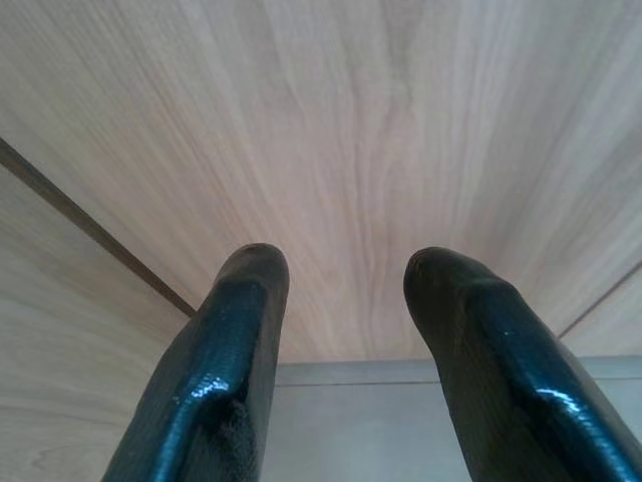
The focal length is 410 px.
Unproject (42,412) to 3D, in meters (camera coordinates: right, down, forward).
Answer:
(-0.210, 0.129, 0.299)

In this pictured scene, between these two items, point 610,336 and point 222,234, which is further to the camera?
point 610,336

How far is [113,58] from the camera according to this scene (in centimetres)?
20.6

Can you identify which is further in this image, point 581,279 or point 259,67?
point 581,279

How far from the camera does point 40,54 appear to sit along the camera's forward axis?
0.206m

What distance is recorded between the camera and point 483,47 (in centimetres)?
19.6

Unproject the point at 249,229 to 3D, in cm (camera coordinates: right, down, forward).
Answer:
(-6.4, -0.8, 34.0)

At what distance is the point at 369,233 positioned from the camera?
0.341 m

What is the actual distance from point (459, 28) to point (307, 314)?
382 mm

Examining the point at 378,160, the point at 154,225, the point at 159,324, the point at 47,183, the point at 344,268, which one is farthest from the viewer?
the point at 159,324

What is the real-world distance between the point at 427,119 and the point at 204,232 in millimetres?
209

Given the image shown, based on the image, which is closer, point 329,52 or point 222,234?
point 329,52

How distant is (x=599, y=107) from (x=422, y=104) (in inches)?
3.88

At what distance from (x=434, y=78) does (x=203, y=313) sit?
191 mm

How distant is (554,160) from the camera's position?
10.26 inches

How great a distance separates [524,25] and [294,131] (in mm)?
129

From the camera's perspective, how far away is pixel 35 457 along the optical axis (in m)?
0.291

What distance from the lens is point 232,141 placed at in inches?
9.99

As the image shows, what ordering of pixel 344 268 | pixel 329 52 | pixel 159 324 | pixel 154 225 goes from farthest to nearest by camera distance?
pixel 159 324 > pixel 344 268 > pixel 154 225 > pixel 329 52

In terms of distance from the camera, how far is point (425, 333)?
0.309 ft

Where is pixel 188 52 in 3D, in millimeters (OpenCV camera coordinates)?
(-69, -93, 202)

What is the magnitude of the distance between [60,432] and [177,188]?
212 mm

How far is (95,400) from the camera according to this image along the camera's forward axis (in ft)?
1.160
